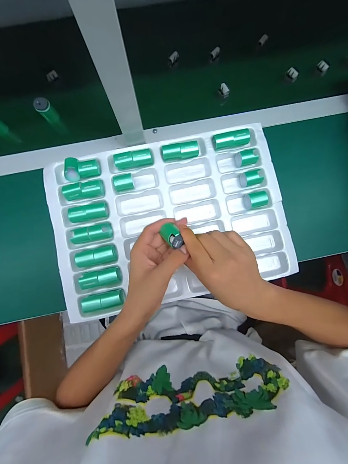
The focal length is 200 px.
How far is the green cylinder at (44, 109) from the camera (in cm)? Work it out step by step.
Edges: (34, 99), (59, 122)
Real size ≈ 7.1 cm
Size in pixels = √((59 − 34)² + (122 − 99)²) = 34 px
Distance = focal length × real size ÷ size in pixels = 200 × 7.1 ÷ 34 = 41.8 cm
